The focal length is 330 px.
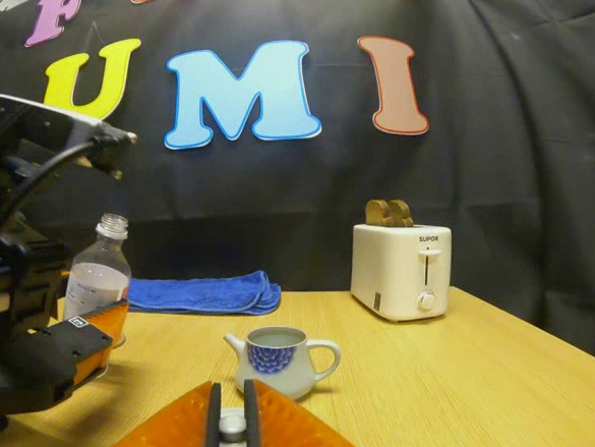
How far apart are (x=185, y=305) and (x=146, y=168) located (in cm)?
36.7

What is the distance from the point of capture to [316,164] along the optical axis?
0.700 metres

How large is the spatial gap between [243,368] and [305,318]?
0.265 m

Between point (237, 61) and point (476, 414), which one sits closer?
point (476, 414)

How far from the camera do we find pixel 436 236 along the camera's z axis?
0.482m

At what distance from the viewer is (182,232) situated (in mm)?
680

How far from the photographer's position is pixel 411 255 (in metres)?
0.480

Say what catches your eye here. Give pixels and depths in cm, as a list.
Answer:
- teapot lid (232, 433): 8.9 cm
- blue cloth (201, 293): 57.0 cm

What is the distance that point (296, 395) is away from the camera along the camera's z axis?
0.264 meters

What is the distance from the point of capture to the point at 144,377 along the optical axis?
0.289 m

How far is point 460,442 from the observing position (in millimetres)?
183

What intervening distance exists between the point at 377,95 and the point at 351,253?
427 mm

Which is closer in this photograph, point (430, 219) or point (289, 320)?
point (289, 320)

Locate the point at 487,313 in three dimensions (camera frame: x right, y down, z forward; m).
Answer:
(0.363, 0.173, 0.509)

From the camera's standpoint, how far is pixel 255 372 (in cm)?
26.0

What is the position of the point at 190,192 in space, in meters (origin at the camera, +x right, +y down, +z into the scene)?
(-0.229, -0.078, 0.678)

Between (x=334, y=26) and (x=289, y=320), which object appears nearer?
(x=289, y=320)

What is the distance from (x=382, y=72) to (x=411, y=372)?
0.732m
